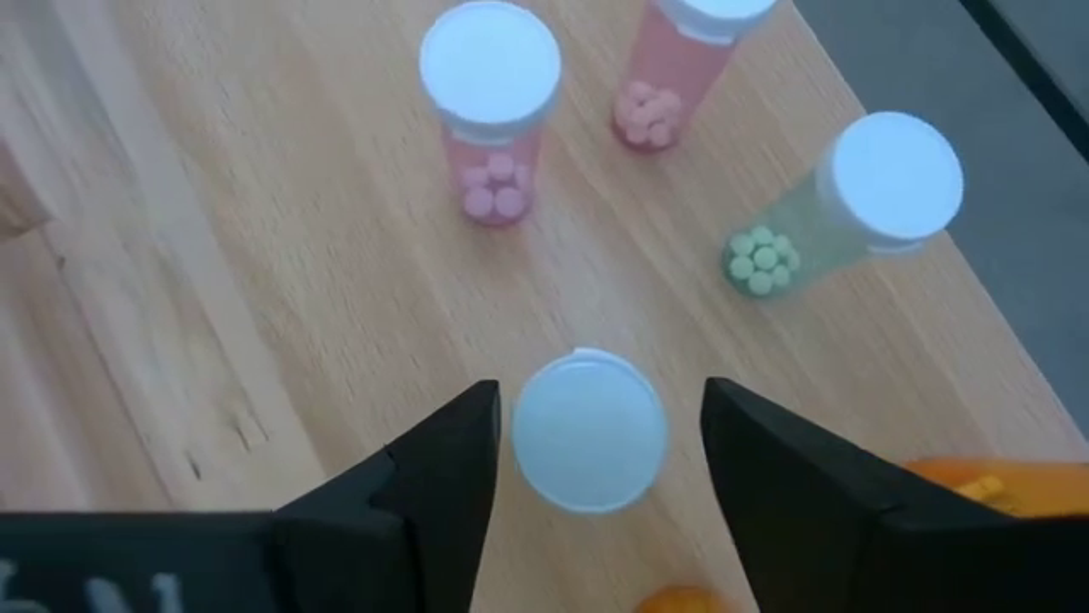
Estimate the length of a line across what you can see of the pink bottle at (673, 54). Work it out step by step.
True size ≈ 2.2 cm
Endpoints: (640, 30), (714, 83)
Size in pixels = √((714 - 640)² + (83 - 30)²) = 91 px
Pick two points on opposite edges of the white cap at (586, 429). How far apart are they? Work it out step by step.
True size ≈ 2.6 cm
Endpoints: (533, 376), (645, 488)
Size in pixels = √((645 - 533)² + (488 - 376)²) = 158 px
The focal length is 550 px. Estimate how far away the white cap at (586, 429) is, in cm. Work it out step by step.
Distance from the camera = focal length · true size / size in pixels = 550 · 2.6 / 158 = 9.1 cm
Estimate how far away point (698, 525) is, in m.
0.147
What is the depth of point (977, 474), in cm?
14.3
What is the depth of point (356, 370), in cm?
14.9
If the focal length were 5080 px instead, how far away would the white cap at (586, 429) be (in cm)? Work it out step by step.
Distance from the camera = focal length · true size / size in pixels = 5080 · 2.6 / 158 = 83.6 cm
